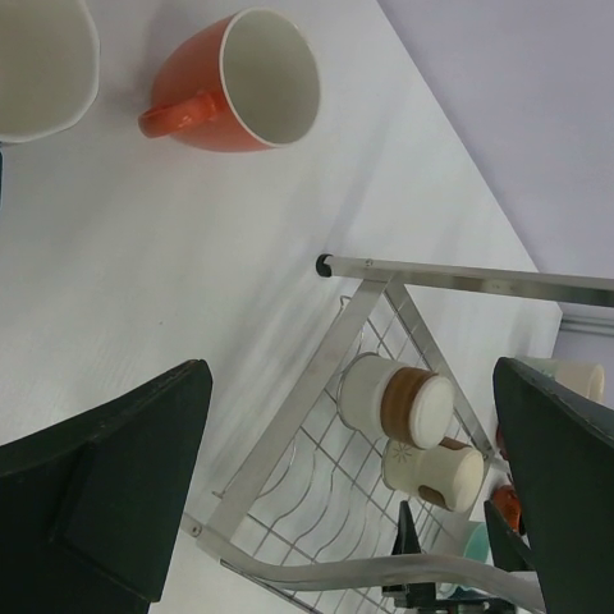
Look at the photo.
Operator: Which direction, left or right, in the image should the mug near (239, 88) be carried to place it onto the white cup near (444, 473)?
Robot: right
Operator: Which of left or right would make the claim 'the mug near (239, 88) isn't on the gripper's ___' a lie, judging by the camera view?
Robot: left
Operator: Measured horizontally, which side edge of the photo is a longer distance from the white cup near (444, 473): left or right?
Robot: left
